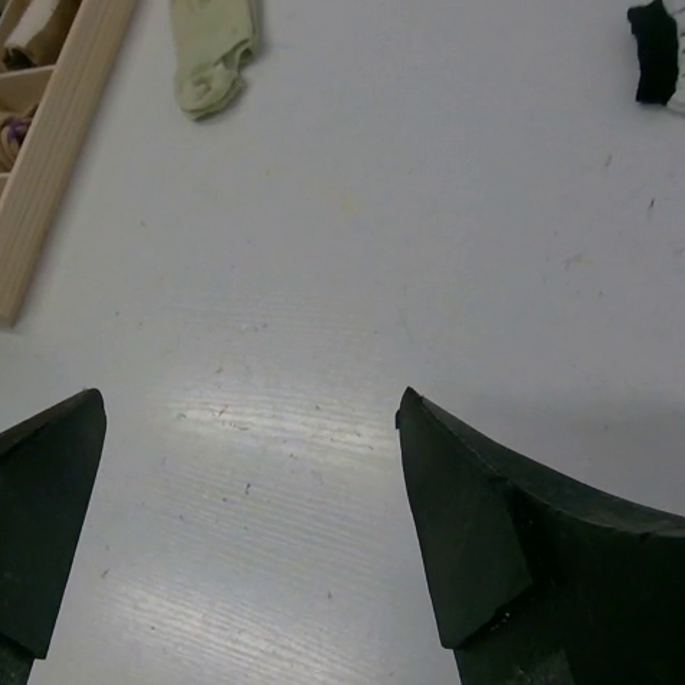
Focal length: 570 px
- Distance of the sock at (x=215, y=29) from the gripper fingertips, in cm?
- About 42.2 cm.
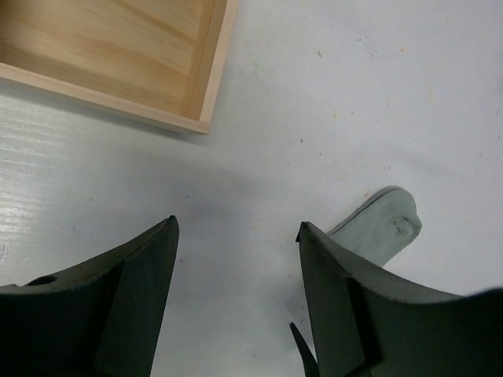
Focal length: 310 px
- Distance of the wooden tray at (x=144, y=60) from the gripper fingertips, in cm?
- About 12.9 cm.
